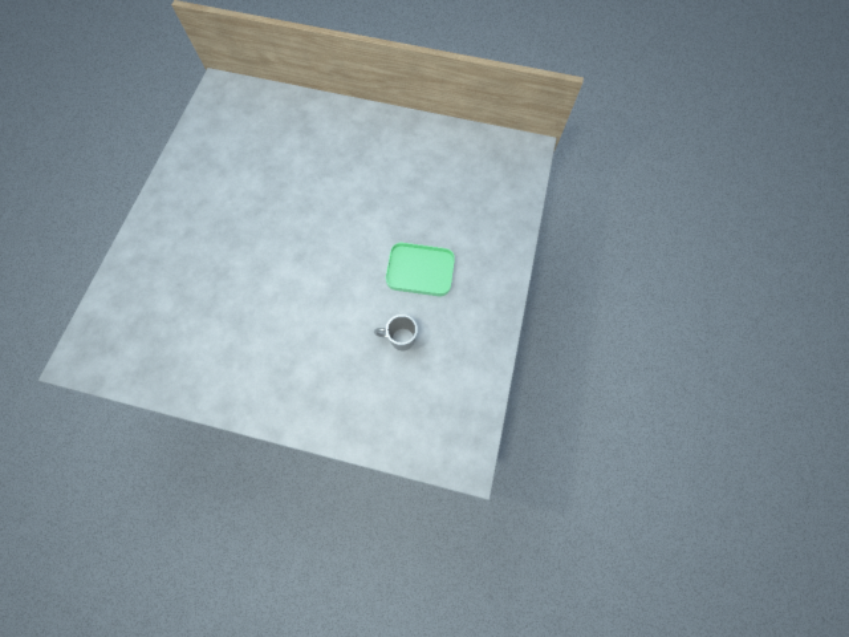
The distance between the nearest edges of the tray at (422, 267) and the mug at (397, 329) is 9.4 cm.
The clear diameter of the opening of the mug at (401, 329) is 6.5 cm.
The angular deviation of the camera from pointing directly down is 19 deg.
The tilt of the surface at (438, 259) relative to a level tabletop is 1 deg.
